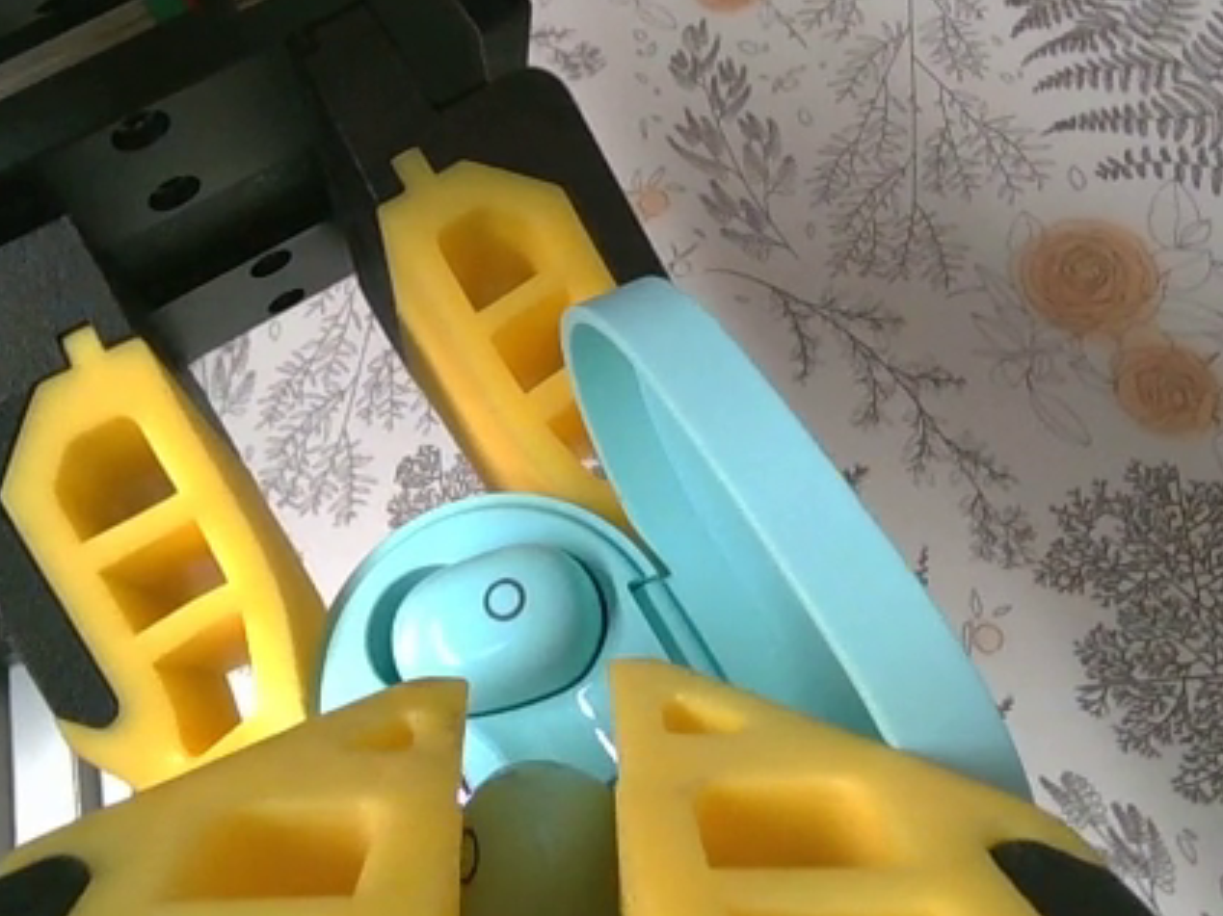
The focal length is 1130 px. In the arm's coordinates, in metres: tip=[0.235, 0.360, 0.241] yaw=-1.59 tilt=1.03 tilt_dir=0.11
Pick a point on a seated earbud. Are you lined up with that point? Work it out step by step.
Seated earbud: at (490, 631)
Going straight down, the gripper lands at: (568, 757)
Offset right in the picture ≈ -0.006 m
Offset up in the picture ≈ 0.011 m
Picture right, in the arm's axes = (cos(yaw), sin(yaw)) = (cos(-1.59), sin(-1.59)) = (-0.019, -1.000)
Picture up, in the arm's axes = (-sin(yaw), cos(yaw)) = (1.000, -0.019)
Move = offset right × picture right + offset up × picture up = -0.006 × (-0.019, -1.000) + 0.011 × (1.000, -0.019) = (0.011, 0.006) m
Goal = tip + move = (0.235, 0.360) + (0.011, 0.006) = (0.246, 0.366) m
Distance to move = √(0.011² + 0.006²) = 0.013 m
Lined up (within 0.02 m)? 0.013 < 0.02, so yes
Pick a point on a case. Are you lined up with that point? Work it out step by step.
Case: at (744, 498)
Going straight down, the gripper lands at: (568, 757)
Offset right in the picture ≈ 0.020 m
Offset up in the picture ≈ 0.010 m
Picture right, in the arm's axes = (cos(yaw), sin(yaw)) = (cos(-1.59), sin(-1.59)) = (-0.019, -1.000)
Picture up, in the arm's axes = (-sin(yaw), cos(yaw)) = (1.000, -0.019)
Move = offset right × picture right + offset up × picture up = 0.020 × (-0.019, -1.000) + 0.010 × (1.000, -0.019) = (0.010, -0.020) m
Goal = tip + move = (0.235, 0.360) + (0.010, -0.020) = (0.245, 0.340) m
Distance to move = √(0.010² + (-0.020)²) = 0.022 m
Lined up (within 0.02 m)? 0.022 ≥ 0.02, so no
